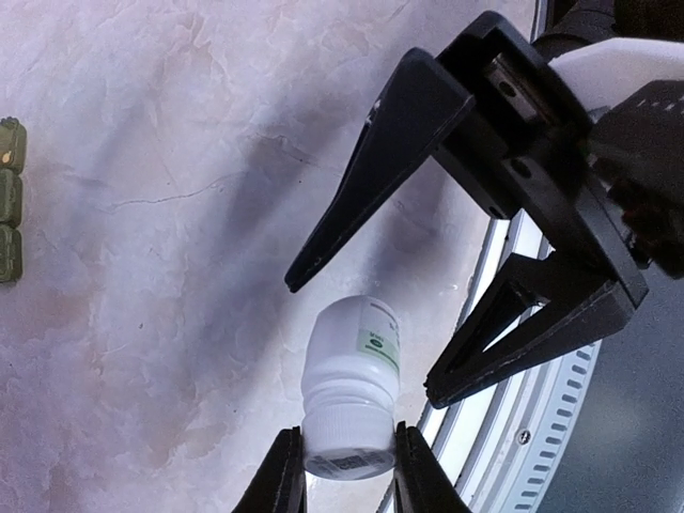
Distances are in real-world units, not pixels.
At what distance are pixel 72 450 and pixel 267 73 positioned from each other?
24.4 centimetres

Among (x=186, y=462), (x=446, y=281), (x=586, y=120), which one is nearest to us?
(x=586, y=120)

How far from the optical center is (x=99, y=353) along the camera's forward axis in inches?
6.47

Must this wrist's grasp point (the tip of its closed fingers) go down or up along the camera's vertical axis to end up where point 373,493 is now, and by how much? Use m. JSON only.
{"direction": "down", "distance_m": 0.087}

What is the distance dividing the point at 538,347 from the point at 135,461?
0.20 meters

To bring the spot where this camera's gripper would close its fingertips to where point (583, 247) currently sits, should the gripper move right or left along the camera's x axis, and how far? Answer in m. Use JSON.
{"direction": "right", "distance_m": 0.075}

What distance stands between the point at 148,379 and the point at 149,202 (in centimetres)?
9.2

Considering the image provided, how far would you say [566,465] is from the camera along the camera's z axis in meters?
0.22

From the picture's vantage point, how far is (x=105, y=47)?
17.5cm

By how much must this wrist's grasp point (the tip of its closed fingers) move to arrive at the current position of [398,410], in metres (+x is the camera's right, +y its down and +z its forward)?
(0.030, 0.036, 0.104)

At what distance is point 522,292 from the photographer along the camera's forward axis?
0.14 meters

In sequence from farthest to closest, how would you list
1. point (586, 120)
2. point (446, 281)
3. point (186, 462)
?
point (446, 281) → point (186, 462) → point (586, 120)

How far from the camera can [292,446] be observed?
0.260ft

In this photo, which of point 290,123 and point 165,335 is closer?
point 165,335

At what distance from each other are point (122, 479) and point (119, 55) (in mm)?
246

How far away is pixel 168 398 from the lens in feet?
0.56

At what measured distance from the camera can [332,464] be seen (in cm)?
8.4

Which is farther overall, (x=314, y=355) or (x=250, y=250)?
(x=250, y=250)

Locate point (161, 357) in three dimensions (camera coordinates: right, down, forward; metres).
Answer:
(-0.092, 0.051, 0.172)

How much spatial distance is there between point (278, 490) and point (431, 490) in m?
0.03

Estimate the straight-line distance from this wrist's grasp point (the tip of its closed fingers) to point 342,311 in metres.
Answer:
0.04

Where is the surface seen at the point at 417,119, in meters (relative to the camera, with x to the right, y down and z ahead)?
(0.020, -0.036, 0.094)

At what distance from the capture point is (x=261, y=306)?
187mm

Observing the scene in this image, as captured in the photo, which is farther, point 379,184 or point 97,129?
point 97,129

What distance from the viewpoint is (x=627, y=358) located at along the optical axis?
0.802 feet

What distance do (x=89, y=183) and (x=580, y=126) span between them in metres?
0.22

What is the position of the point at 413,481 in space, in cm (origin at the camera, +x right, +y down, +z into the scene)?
(1.4, 4.5, 6.6)
